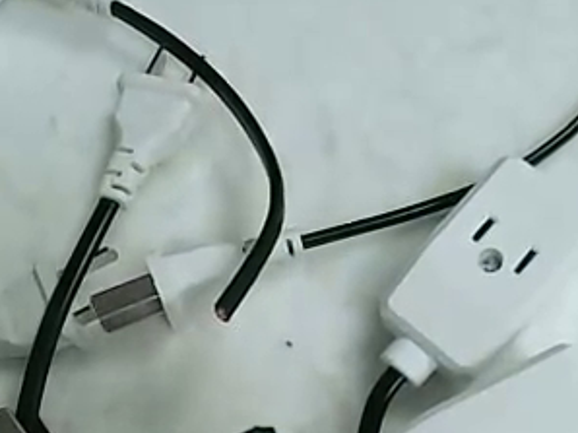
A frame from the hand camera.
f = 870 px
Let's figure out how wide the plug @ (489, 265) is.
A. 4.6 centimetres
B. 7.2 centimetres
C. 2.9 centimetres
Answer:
C
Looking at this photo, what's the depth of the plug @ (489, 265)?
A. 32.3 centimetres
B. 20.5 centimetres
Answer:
B
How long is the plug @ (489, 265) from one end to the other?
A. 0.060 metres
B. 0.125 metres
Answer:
A
